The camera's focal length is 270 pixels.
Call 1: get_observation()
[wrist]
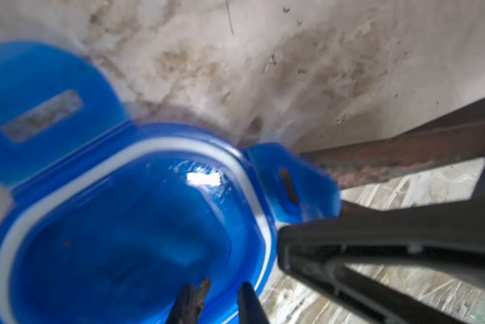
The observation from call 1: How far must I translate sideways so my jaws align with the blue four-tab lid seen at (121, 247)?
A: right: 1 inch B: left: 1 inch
B: left: 1 inch
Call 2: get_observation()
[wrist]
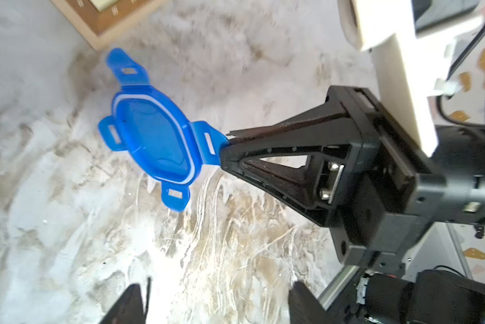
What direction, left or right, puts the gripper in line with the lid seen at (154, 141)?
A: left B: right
A: left
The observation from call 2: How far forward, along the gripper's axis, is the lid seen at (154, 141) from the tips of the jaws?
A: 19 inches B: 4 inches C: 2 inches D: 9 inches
B: 4 inches
